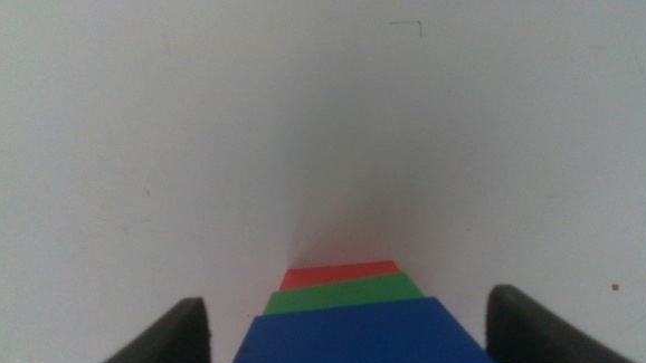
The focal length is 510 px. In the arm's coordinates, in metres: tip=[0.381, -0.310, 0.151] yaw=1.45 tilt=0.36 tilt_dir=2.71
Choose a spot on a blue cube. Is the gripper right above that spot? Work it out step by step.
Blue cube: pixel (354, 355)
Spot straight below the gripper: (355, 333)
Gap right in the image ≈ -0.001 m
Gap up in the image ≈ -0.004 m
Image right, in the arm's axes = (cos(yaw), sin(yaw)) = (cos(1.45), sin(1.45)) = (0.121, 0.993)
Image up, in the arm's axes = (-sin(yaw), cos(yaw)) = (-0.993, 0.121)
Move = gap right * image right + gap up * image up = -0.001 * (0.121, 0.993) + (-0.004) * (-0.993, 0.121) = (0.004, -0.001) m
New position = tip + move = (0.381, -0.310) + (0.004, -0.001) = (0.385, -0.311) m
Distance to move = sqrt(0.004^2 + (-0.001)^2) = 0.004 m
Lined up (within 0.02 m)? 0.004 < 0.02, so yes
